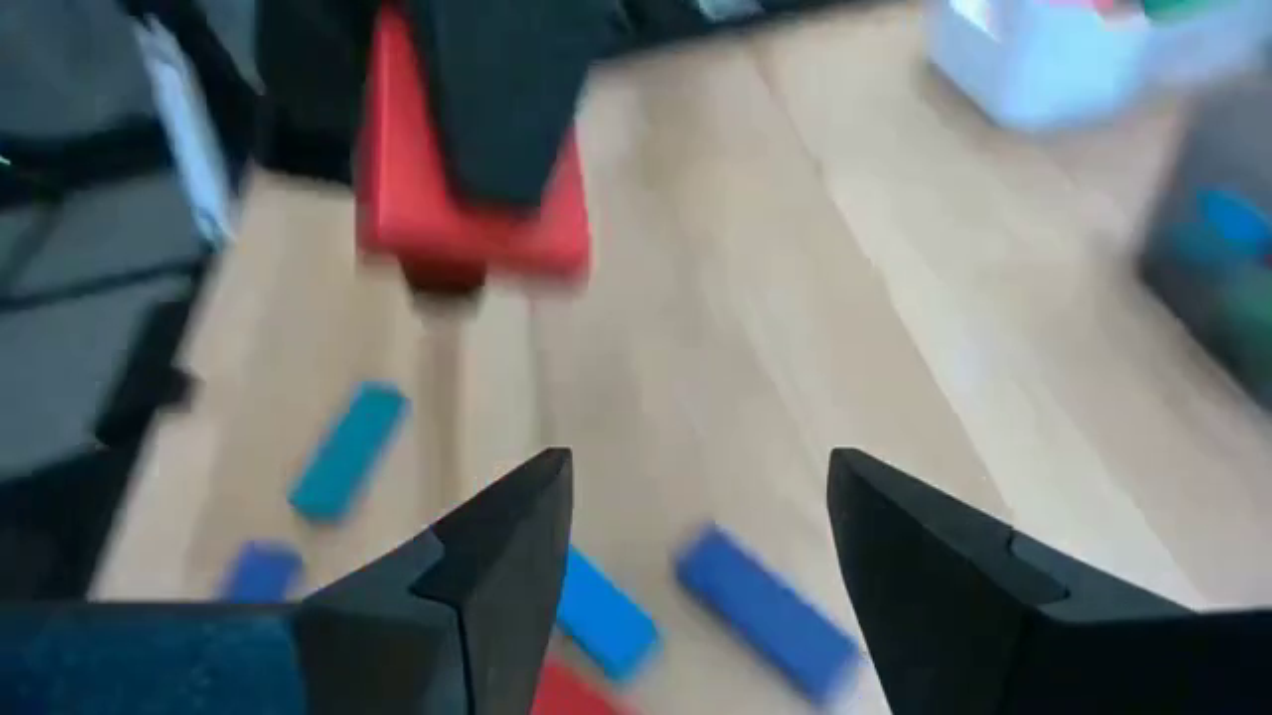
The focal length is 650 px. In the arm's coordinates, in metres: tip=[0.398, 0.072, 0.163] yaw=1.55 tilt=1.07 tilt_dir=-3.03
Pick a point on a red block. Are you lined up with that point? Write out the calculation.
Red block: pixel (422, 227)
Spot straight below the gripper: (769, 696)
Offset right in the image ≈ -0.025 m
Offset up in the image ≈ 0.006 m
Image right, in the arm's axes = (cos(yaw), sin(yaw)) = (cos(1.55), sin(1.55)) = (0.021, 1.000)
Image up, in the arm's axes = (-sin(yaw), cos(yaw)) = (-1.000, 0.021)
Move = offset right × image right + offset up × image up = -0.025 × (0.021, 1.000) + 0.006 × (-1.000, 0.021) = (-0.007, -0.025) m
Goal = tip + move = (0.398, 0.072) + (-0.007, -0.025) = (0.391, 0.047) m
Length of the move = √((-0.007)² + (-0.025)²) = 0.026 m
Lined up (within 0.02 m)? 0.026 ≥ 0.02, so no
